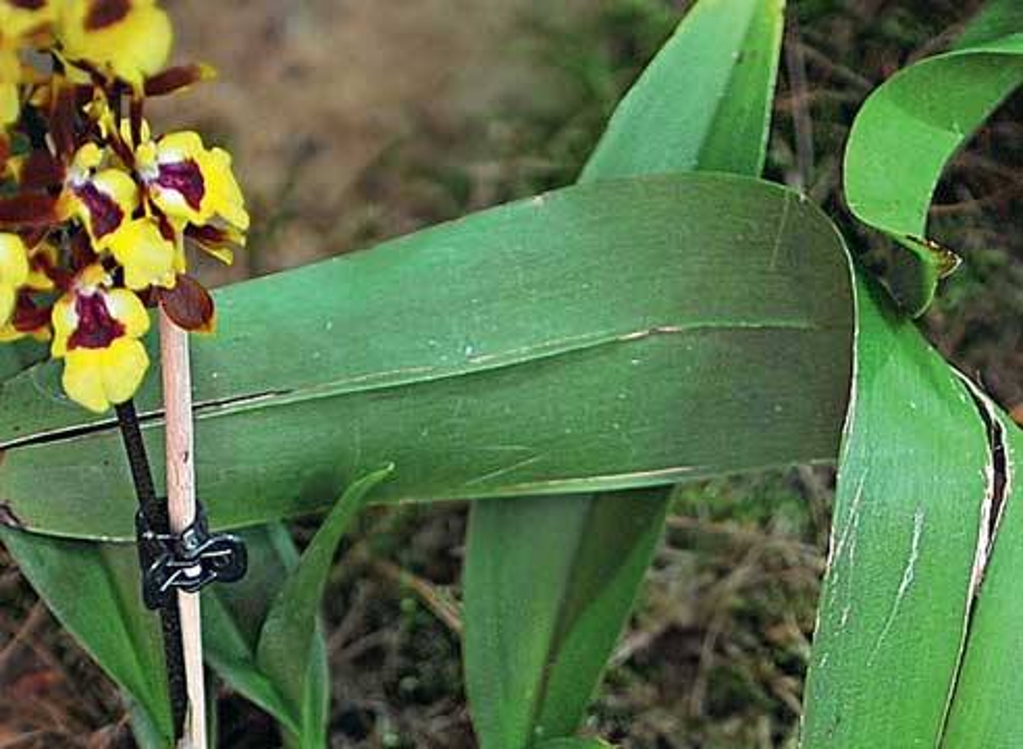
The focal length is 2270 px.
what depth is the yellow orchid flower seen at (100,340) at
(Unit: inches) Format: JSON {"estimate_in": 17.8}
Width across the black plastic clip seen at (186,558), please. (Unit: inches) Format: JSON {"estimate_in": 1.0}
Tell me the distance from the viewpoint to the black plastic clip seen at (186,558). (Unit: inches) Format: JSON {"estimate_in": 20.4}
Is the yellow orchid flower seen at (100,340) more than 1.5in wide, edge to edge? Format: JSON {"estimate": false}
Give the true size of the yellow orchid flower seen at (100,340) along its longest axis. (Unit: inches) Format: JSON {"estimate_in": 1.1}
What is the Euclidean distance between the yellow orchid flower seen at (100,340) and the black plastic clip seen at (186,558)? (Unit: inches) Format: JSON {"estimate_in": 3.2}
